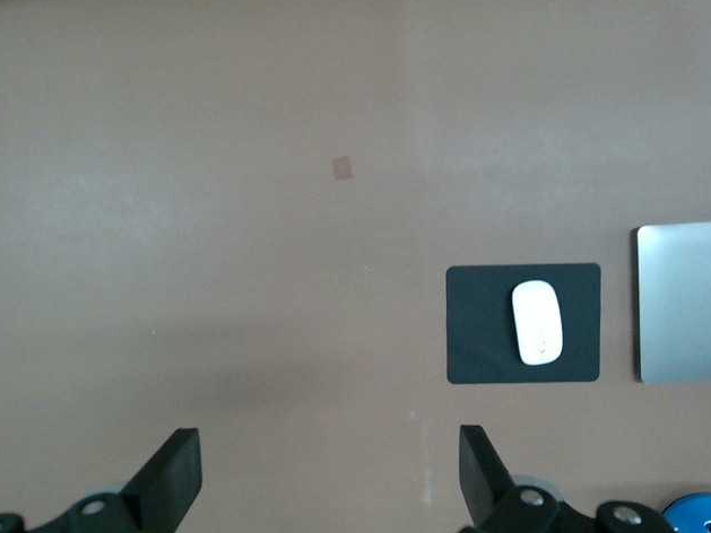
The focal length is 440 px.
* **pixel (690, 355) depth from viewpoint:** 57.5 cm
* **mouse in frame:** Yes
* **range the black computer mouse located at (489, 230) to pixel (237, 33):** Not in frame
